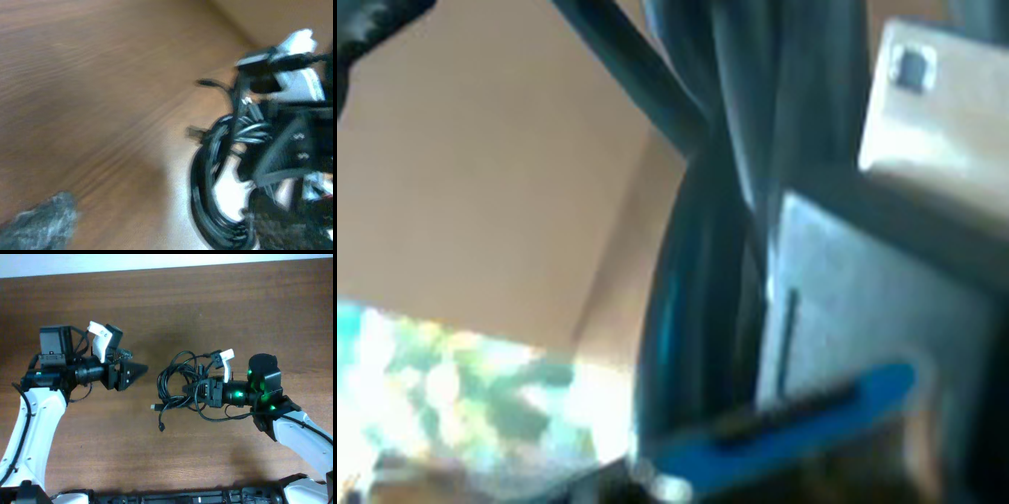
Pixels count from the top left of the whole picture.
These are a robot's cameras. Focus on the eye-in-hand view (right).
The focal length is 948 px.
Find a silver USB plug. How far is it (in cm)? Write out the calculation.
Position in the image: (978, 121)
Endpoints: (959, 219), (1005, 46)
Apparent size = √((1005 - 959)² + (219 - 46)²) = 179 px
Physical size ≈ 1.7 cm
Distance = focal length · physical size / apparent size = 948 · 1.7 / 179 = 9.0 cm
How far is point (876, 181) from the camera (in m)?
0.097
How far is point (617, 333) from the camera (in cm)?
79.9
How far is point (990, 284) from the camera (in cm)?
8.2
